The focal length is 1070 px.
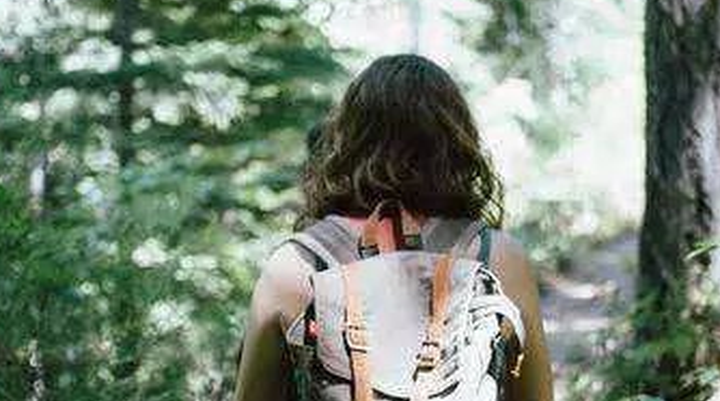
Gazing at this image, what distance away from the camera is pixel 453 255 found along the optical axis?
2.32 meters

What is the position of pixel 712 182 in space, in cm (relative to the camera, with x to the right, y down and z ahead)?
(187, -10, 564)

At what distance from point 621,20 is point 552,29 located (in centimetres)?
235

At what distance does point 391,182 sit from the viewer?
7.92 feet

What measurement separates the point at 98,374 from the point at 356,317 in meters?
3.51

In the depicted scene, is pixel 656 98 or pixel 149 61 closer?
pixel 656 98

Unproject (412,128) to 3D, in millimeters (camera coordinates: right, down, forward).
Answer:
(121, -164, 2445)

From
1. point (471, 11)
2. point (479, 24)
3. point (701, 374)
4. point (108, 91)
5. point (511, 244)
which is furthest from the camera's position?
point (479, 24)

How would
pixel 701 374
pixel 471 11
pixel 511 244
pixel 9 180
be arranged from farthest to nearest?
pixel 471 11
pixel 9 180
pixel 701 374
pixel 511 244

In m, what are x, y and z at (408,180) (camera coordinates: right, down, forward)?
(0.11, -0.05, 2.42)

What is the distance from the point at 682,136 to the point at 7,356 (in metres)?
3.63

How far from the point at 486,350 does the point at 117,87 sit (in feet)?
24.7

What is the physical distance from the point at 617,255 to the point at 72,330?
12151mm

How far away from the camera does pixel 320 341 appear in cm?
218

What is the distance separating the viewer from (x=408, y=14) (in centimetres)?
1254

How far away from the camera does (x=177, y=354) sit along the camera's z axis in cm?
590

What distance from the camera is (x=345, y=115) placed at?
2.53 meters

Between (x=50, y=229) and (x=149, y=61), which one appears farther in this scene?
(x=149, y=61)

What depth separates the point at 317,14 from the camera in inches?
482

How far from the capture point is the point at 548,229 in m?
16.6

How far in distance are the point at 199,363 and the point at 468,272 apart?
3.97 meters

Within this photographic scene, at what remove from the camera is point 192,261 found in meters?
7.53

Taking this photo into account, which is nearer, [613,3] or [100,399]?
[100,399]
